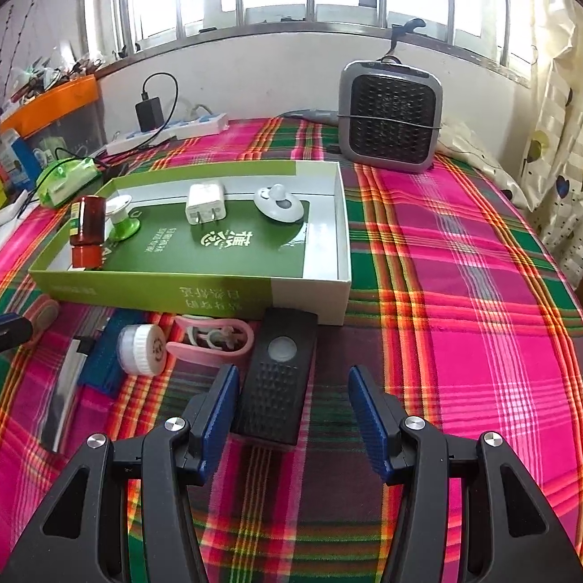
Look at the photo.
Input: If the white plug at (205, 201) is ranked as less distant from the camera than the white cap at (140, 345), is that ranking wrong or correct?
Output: Wrong.
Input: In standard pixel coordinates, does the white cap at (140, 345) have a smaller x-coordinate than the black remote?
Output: Yes.
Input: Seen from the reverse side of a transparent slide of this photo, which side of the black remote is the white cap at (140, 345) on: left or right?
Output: Right.
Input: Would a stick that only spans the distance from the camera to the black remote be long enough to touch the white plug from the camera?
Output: No.
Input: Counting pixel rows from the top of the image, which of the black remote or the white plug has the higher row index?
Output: The black remote.
